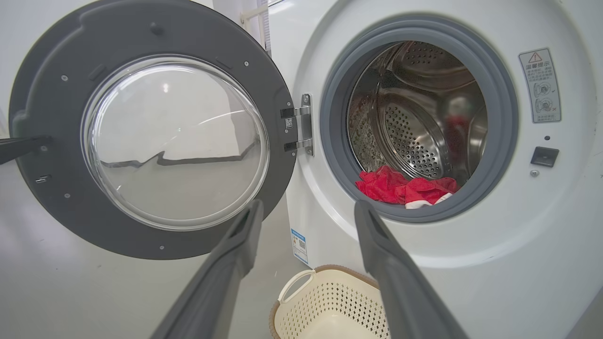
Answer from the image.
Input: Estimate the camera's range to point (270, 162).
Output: I'd estimate 45.6 cm.
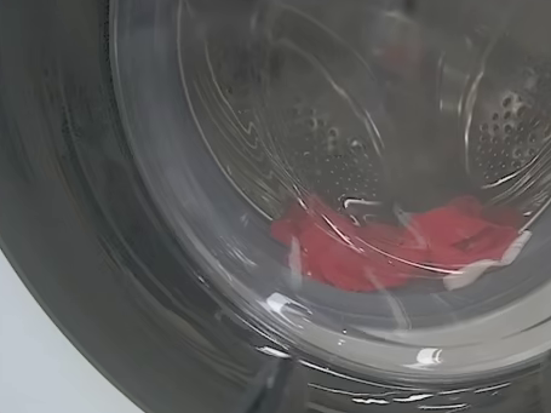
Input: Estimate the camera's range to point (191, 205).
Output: I'd estimate 38.7 cm.
